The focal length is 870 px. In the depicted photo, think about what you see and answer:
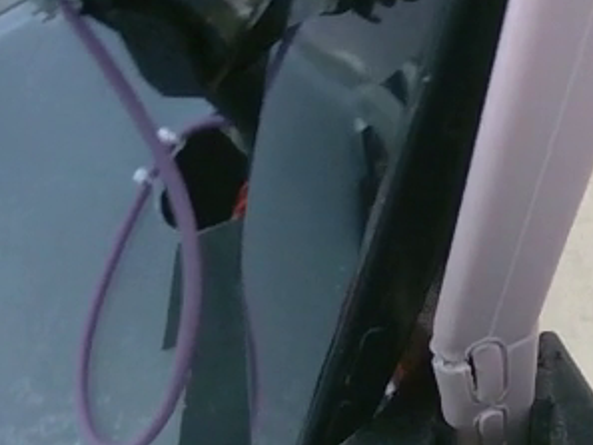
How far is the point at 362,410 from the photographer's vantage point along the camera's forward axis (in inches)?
4.30

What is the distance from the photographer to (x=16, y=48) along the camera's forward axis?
0.758 metres

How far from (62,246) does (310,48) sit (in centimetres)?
45.3

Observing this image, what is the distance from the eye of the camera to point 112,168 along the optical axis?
1.872ft

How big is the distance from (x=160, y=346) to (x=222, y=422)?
0.071 metres

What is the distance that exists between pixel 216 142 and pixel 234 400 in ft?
0.567

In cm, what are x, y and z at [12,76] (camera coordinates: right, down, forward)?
(-20.9, -11.0, 73.2)

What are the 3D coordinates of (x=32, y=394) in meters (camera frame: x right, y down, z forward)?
(-0.134, 0.091, 0.493)

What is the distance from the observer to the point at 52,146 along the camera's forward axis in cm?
63.1

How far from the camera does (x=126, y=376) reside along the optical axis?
454 mm

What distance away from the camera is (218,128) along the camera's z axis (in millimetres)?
526

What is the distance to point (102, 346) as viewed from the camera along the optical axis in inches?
18.88

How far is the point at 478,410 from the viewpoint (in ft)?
0.317

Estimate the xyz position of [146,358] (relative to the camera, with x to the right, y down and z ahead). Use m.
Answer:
(-0.071, 0.068, 0.454)

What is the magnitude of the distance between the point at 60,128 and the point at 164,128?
10.7cm

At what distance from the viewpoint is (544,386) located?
10.8 centimetres
